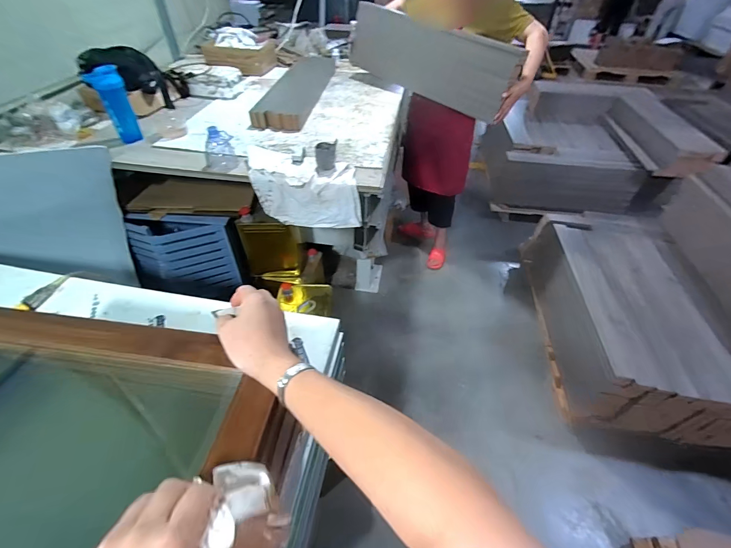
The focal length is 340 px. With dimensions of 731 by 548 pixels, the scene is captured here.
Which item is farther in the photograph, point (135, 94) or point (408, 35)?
point (408, 35)

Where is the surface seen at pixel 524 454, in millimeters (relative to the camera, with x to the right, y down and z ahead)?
(626, 709, 1354)

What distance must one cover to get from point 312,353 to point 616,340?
3.739 ft

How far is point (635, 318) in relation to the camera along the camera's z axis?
131.8 centimetres

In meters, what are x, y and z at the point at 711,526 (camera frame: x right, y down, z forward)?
(1.256, 0.915, 1.247)

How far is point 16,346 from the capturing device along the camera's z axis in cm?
46.0

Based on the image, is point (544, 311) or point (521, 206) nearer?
point (544, 311)

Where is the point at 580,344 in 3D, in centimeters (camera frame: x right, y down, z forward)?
(83.9, 27.7, 134.5)

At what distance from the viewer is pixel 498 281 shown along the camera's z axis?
1.99 metres

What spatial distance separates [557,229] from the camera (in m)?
1.72

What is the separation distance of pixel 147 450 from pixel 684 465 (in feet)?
6.58

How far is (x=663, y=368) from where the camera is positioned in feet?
3.85

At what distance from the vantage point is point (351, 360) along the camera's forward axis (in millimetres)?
1643

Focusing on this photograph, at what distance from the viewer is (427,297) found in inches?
70.36

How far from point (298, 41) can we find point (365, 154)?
4.739 feet

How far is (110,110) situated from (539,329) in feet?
6.37

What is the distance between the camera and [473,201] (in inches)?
103.01

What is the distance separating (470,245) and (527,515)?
59.83 inches

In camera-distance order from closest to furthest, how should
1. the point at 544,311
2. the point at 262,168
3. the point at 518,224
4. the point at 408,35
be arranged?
the point at 262,168
the point at 408,35
the point at 544,311
the point at 518,224

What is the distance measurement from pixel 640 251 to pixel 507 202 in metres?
1.08

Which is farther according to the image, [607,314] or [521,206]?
[521,206]

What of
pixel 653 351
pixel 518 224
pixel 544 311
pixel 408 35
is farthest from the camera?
pixel 518 224

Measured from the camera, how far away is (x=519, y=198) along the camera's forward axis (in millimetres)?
2522
